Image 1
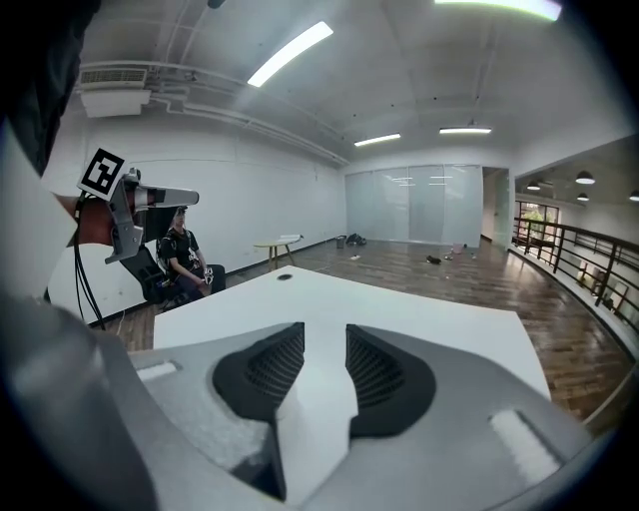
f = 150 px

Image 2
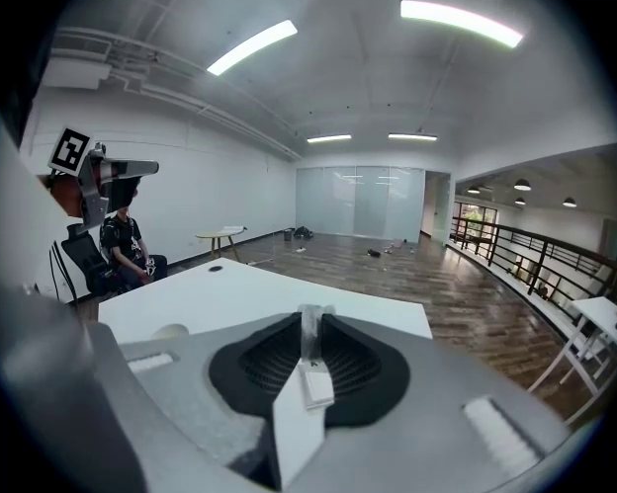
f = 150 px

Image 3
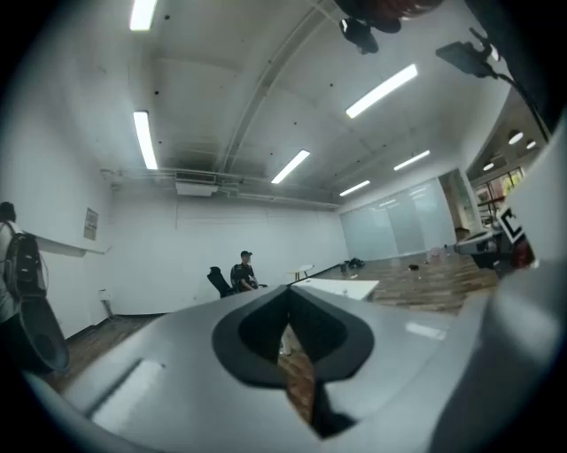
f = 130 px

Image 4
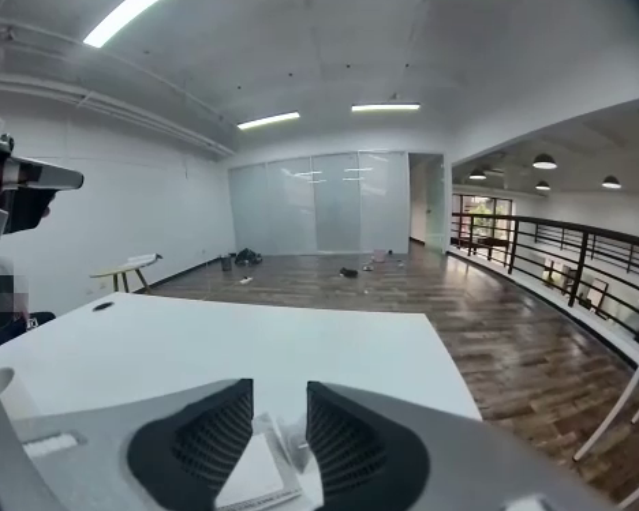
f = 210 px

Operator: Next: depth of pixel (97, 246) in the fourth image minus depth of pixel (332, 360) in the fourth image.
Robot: Roughly 147cm.
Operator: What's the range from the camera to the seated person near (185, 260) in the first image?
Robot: Roughly 125cm.
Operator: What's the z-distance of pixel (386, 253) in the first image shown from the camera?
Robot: Roughly 316cm.
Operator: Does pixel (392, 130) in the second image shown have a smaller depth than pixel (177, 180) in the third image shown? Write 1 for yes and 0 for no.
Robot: 0
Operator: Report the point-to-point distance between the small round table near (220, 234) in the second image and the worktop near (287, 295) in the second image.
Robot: Roughly 130cm.
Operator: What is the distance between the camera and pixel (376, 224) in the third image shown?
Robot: Roughly 449cm.
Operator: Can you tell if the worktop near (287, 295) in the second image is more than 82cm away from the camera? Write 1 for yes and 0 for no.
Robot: 0
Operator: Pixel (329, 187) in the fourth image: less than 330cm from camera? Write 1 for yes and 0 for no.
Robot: 0
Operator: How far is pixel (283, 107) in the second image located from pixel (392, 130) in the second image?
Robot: Roughly 300cm.
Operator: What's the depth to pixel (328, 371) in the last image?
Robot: Roughly 22cm.
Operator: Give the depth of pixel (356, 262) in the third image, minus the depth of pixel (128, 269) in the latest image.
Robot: 340cm.
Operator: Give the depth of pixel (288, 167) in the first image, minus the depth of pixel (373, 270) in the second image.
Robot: 90cm.
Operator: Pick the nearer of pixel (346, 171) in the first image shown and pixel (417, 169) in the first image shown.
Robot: Pixel (417, 169) in the first image shown.
